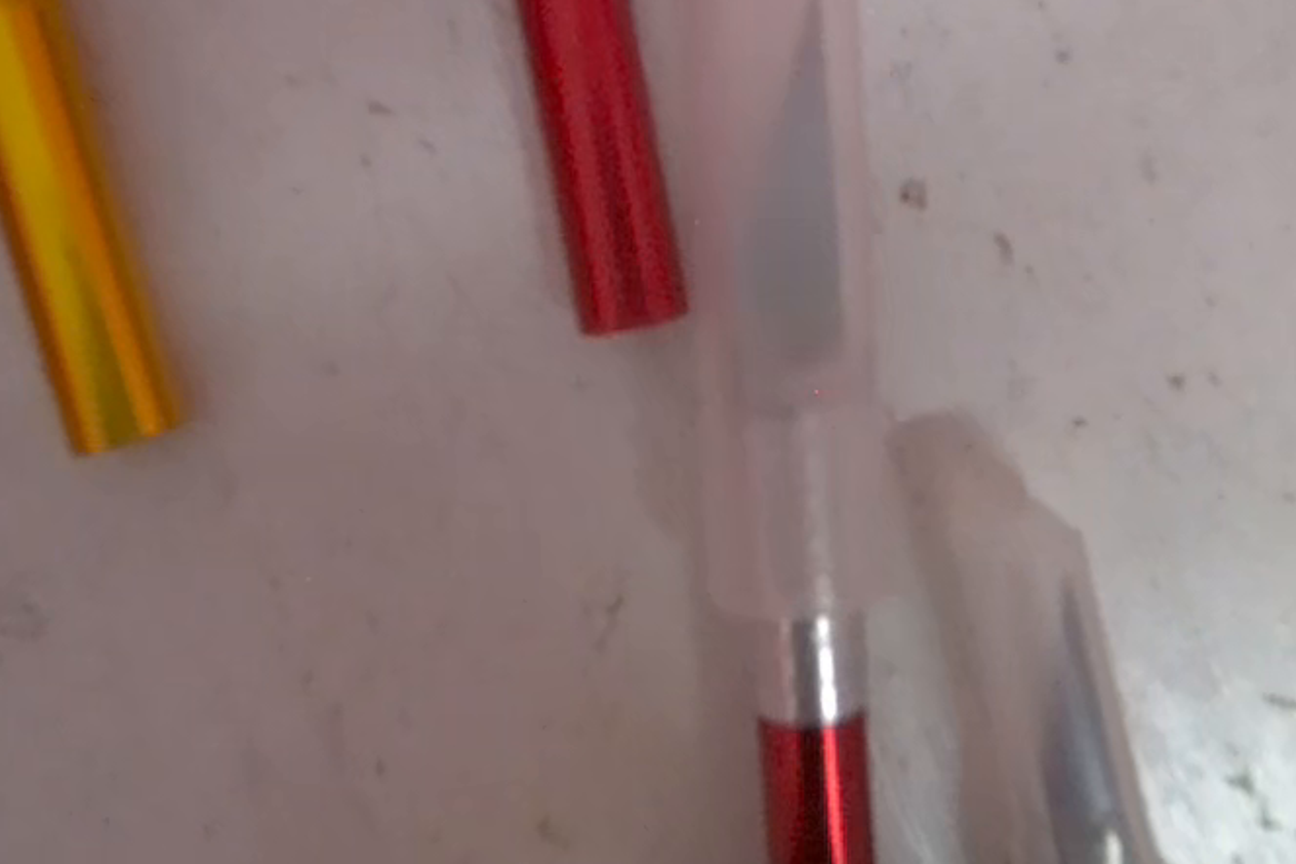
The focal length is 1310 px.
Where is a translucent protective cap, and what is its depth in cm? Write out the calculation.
Pixel: (803, 492)
Endpoints: (694, 276), (869, 268)
Span in pixels = sqrt((869 - 694)^2 + (276 - 268)^2) = 175 px
Real span: about 1.2 cm
Distance from the camera = focal length * real span / span in pixels = 1310 * 1.2 / 175 = 9.0 cm
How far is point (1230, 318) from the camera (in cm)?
9.4
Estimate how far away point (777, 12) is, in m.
0.089
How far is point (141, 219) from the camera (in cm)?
8.9
